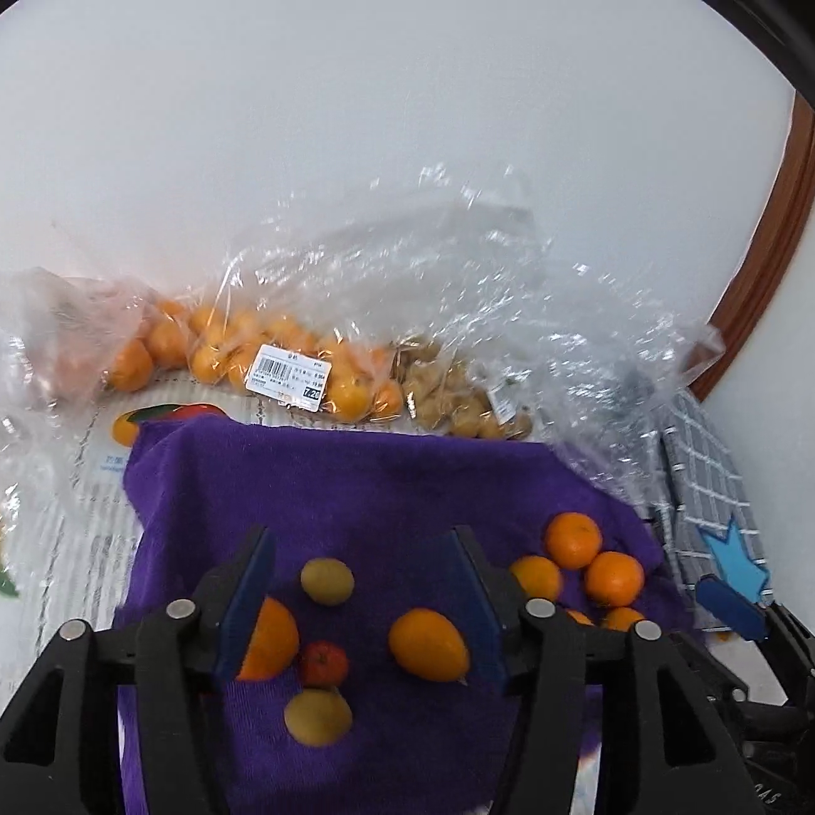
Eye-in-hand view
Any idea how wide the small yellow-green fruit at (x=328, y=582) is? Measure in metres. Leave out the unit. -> 0.026
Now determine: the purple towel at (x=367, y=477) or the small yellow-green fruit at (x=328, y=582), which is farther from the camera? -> purple towel
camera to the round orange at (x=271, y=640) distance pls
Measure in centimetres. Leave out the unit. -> 14.1
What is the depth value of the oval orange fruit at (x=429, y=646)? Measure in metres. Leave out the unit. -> 0.154
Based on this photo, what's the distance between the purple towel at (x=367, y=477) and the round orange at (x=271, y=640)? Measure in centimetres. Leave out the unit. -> 12.2
